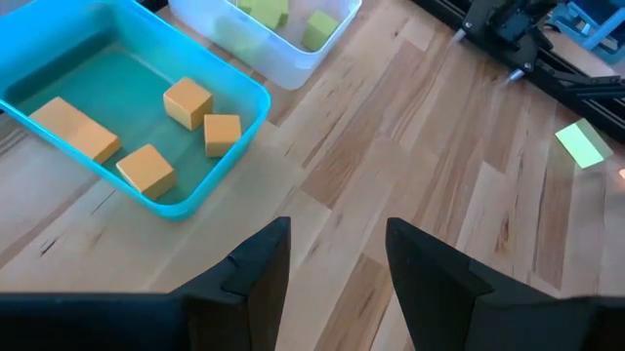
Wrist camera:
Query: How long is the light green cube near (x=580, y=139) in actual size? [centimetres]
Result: 6.2 cm
